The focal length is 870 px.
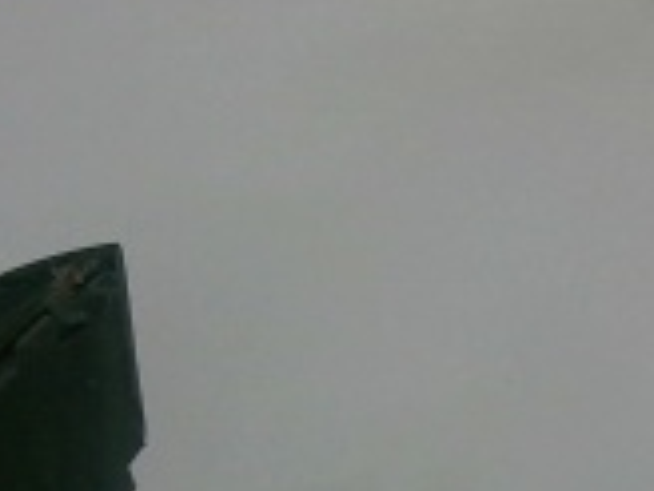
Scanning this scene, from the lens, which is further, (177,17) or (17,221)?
(177,17)

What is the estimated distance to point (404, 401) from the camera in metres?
0.188

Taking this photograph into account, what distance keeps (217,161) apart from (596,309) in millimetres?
124

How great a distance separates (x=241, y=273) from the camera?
0.747 ft

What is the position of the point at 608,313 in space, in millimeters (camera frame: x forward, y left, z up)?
(200, -67, -16)

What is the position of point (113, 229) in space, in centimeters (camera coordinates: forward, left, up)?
(24.8, 5.6, 0.4)

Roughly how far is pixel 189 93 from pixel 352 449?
0.163m

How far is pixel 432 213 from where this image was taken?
0.780ft

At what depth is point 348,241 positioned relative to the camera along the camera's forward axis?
0.763ft

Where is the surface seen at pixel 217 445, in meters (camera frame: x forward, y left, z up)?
(0.185, 0.022, -0.041)

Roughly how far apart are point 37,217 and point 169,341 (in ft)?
0.226

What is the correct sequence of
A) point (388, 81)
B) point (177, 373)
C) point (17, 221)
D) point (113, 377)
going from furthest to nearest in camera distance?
point (388, 81) > point (17, 221) > point (177, 373) > point (113, 377)

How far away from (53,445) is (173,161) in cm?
20.0

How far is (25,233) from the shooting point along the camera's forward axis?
251 mm

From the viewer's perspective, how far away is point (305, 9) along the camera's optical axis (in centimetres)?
34.9

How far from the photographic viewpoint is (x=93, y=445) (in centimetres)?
8.2

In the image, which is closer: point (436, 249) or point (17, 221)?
point (436, 249)

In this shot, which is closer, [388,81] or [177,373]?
[177,373]

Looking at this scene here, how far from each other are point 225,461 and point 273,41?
0.190 metres

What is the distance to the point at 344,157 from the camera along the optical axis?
0.868 ft

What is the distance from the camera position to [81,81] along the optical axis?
318 mm

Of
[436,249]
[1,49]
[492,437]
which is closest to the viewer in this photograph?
[492,437]

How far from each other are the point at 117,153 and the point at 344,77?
7.9cm
